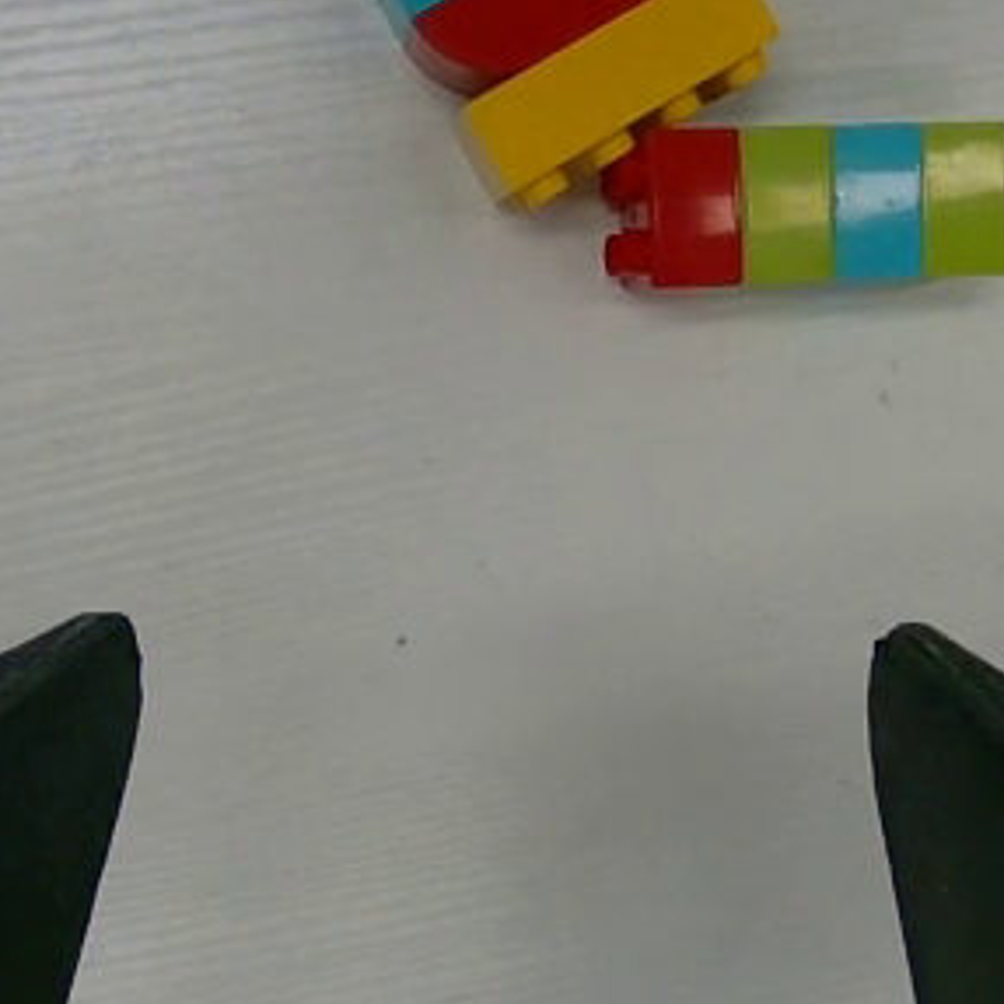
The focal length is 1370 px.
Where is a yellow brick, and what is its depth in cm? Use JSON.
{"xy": [550, 120], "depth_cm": 26.7}
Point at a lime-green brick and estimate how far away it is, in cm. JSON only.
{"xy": [785, 159], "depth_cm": 27.3}
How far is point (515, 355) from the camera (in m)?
0.301
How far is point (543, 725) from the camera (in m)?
0.311
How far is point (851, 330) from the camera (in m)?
0.311
